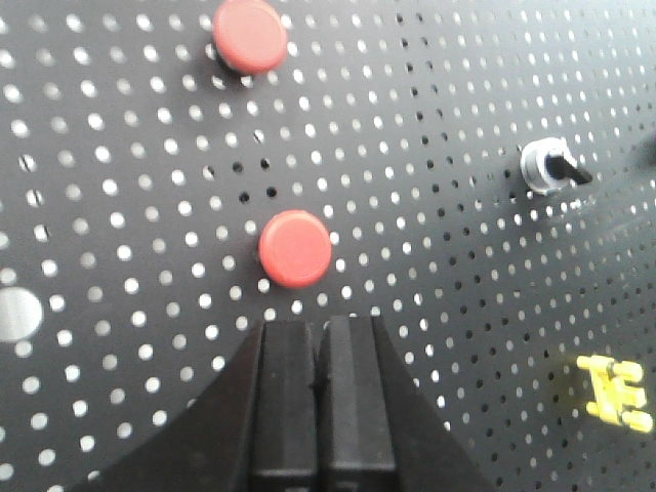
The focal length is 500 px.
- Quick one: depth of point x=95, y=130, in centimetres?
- It's 23.9 cm away.
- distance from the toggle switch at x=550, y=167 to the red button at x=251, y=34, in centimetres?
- Around 21.2 cm, point to point.
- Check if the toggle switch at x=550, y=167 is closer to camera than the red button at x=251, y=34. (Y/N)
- N
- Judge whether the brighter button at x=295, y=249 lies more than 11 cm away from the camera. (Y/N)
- Y
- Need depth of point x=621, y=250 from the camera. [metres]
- It's 0.395 m away.
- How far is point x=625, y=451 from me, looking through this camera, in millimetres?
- Point x=625, y=451 sits about 377 mm away.
